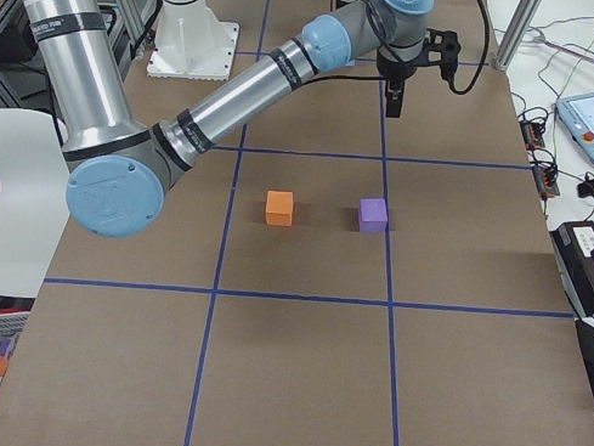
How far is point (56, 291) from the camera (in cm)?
101.6
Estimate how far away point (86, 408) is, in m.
0.883
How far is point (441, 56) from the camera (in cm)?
73.9
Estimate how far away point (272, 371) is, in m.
0.925
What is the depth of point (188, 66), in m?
1.402
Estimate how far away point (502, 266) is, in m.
1.054
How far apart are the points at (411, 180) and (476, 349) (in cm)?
43.4
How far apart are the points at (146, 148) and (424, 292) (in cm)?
71.0
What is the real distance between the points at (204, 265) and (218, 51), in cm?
72.4
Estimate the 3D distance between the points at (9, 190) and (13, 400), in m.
0.947
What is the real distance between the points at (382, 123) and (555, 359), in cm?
70.8
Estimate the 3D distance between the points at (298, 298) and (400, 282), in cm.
23.8
